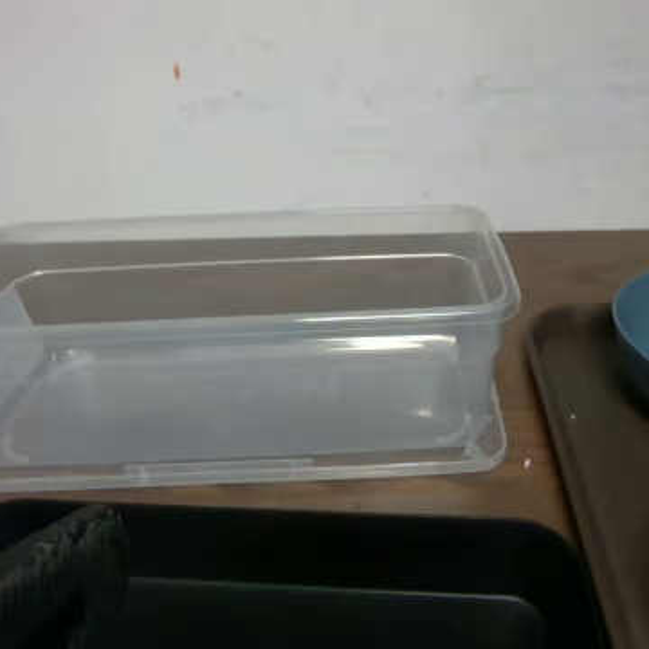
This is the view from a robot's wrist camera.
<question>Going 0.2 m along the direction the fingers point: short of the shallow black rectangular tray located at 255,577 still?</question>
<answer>nope</answer>
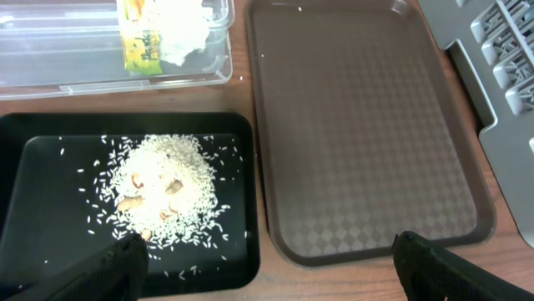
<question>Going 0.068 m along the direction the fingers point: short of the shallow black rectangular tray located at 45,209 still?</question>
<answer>yep</answer>
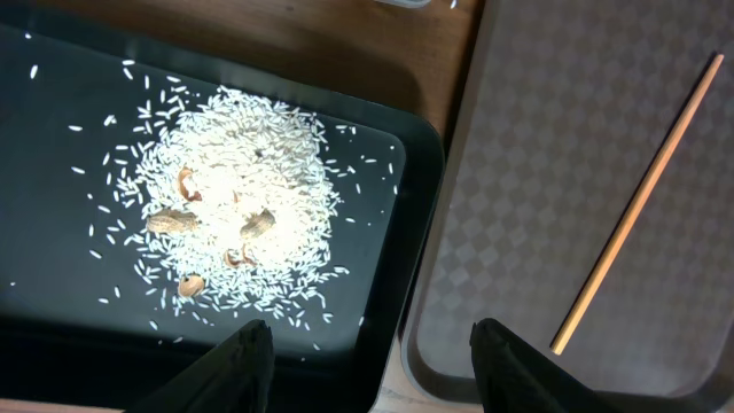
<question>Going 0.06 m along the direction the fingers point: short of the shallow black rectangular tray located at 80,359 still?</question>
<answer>yep</answer>
